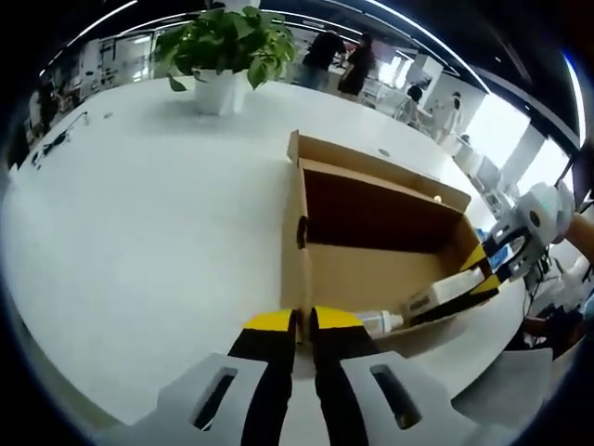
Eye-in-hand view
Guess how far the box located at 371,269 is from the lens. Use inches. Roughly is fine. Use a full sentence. Looking through the camera, the box located at 371,269 is about 9 inches away.
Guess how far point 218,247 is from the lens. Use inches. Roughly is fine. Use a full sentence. Looking through the camera, point 218,247 is about 8 inches away.
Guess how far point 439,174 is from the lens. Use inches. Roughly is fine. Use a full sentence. Looking through the camera, point 439,174 is about 23 inches away.
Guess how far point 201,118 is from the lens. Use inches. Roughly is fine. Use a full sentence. Looking through the camera, point 201,118 is about 16 inches away.
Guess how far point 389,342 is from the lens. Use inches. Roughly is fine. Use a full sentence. Looking through the camera, point 389,342 is about 7 inches away.
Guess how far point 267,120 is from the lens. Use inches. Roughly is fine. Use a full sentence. Looking through the camera, point 267,120 is about 18 inches away.
